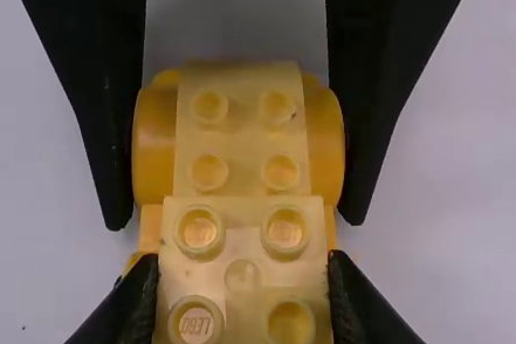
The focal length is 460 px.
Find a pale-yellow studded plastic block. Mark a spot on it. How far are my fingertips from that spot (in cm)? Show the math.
Where the fingertips would meet: at (245, 278), depth ~ 9.5 cm
Pale-yellow studded plastic block: at (242, 315), depth ~ 8.5 cm
Forward = object depth - fingertip depth = 8.5 - 9.5 = -1.0 cm
Right of the fingertips ~ -0.1 cm
Down from the fingertips ~ 0.3 cm
Straight-line distance = sqrt(forward**2 + right**2 + down**2) = sqrt((-1.0)**2 + (-0.1)**2 + 0.3**2) = 1.0 cm
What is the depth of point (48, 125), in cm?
14.6
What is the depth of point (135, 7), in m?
0.123
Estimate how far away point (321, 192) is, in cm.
10.7
